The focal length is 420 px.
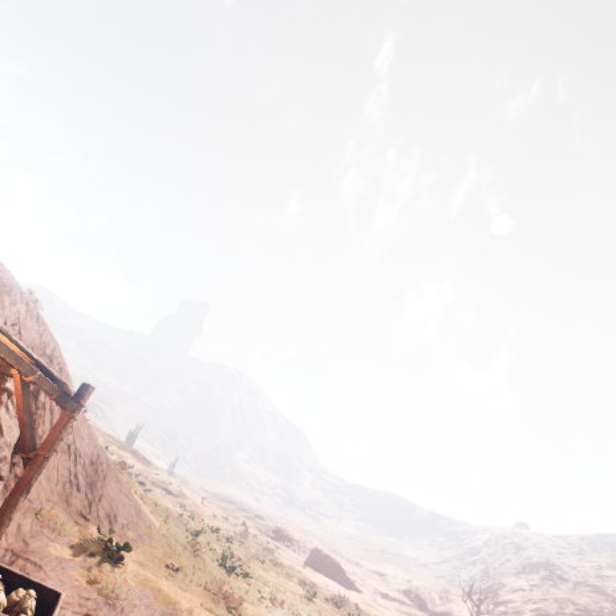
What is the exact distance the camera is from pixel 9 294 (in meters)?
11.7

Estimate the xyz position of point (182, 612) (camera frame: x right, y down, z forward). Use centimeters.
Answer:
(-265, 643, 821)

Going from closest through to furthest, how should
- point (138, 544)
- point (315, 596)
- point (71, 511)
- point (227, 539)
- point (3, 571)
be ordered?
point (3, 571), point (71, 511), point (138, 544), point (315, 596), point (227, 539)

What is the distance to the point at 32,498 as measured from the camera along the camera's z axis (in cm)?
927

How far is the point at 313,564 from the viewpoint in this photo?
1841 inches

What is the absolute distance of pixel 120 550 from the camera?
31.3 ft

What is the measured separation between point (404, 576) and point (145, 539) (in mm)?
64326

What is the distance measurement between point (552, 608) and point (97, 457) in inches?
2460

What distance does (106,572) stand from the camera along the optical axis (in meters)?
8.55

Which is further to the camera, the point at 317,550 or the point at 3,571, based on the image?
the point at 317,550

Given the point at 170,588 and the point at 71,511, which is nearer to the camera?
the point at 170,588

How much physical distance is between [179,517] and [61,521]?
1927cm

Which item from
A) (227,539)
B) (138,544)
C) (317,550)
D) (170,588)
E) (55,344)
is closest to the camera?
(170,588)

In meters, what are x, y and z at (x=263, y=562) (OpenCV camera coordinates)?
(-3.74, 20.95, 32.87)

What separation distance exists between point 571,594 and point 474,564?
20564mm

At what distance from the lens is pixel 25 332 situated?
11.6 metres

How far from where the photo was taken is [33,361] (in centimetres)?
757

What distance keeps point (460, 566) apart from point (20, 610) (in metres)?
86.2

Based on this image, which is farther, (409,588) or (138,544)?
(409,588)

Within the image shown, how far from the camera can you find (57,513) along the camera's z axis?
959 cm

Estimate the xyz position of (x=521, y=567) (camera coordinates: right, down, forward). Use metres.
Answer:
(32.77, 40.65, 65.36)

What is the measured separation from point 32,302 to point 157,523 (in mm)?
8676

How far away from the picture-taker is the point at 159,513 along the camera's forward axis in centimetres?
1688
